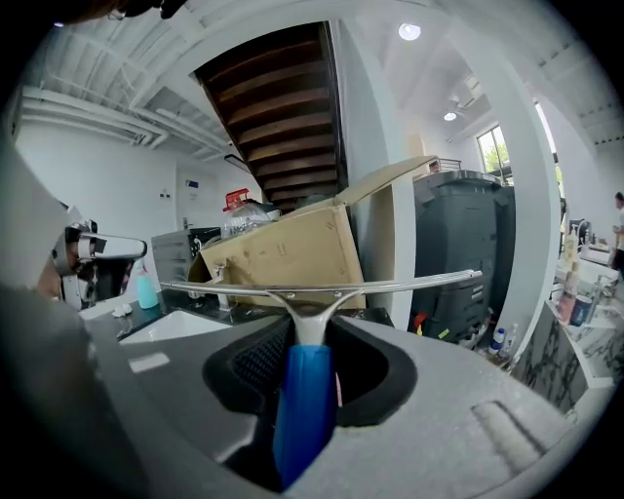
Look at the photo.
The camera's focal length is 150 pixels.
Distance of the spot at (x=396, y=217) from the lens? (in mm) 526mm
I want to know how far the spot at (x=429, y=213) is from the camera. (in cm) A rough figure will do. 59cm
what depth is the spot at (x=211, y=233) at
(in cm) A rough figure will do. 76cm
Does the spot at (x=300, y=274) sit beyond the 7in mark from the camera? yes
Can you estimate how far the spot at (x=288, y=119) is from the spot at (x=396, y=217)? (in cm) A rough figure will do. 162cm
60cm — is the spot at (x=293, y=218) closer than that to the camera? yes
